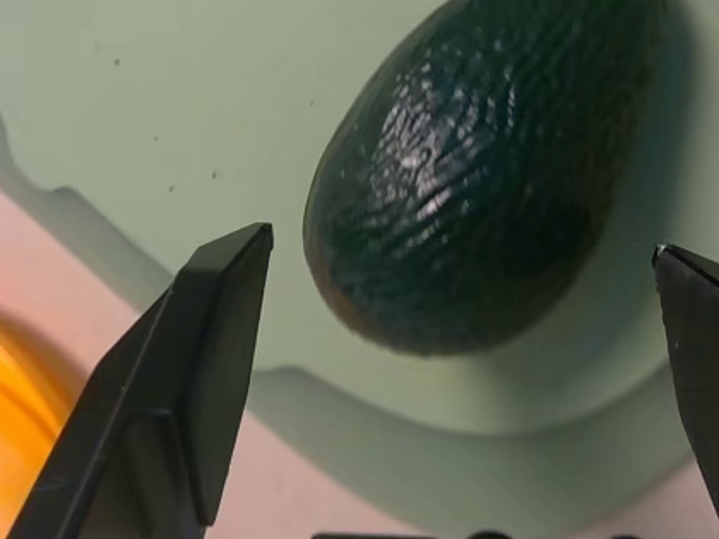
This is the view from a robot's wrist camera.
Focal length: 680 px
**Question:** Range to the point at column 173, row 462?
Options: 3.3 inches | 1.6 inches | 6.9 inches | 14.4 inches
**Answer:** 3.3 inches

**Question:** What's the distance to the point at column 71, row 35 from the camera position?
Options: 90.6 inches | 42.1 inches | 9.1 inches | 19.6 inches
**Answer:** 9.1 inches

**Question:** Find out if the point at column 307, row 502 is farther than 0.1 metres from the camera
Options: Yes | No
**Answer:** Yes

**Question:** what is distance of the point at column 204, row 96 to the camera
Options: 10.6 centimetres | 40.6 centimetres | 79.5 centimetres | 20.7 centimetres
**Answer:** 20.7 centimetres

